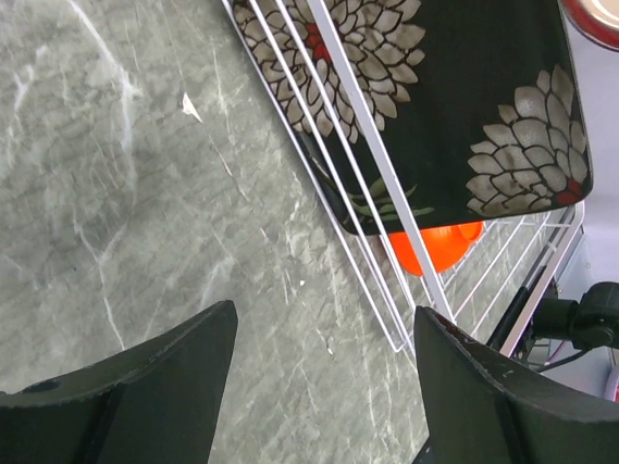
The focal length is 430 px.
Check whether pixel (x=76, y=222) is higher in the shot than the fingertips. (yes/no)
yes

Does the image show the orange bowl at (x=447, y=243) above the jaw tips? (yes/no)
yes

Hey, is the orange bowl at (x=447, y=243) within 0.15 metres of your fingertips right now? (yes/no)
no

